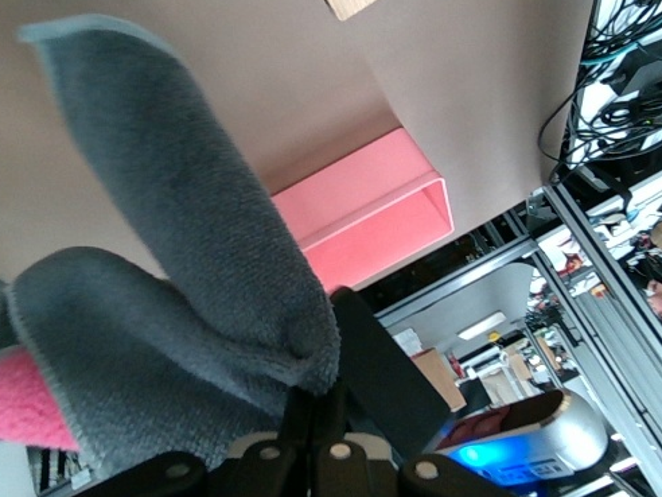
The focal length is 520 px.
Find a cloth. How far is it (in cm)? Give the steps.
Position in the image: (170, 261)
Opposite edges: (9, 308), (253, 174)
Size in the image = sqrt((253 - 9)^2 + (308 - 174)^2) = 278 px
Physical size: about 9.8 cm
Distance = focal length * physical size / size in the image = 520 * 9.8 / 278 = 18.3 cm
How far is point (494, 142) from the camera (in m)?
0.945
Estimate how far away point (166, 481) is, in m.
0.105
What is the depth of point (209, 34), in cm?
46.7
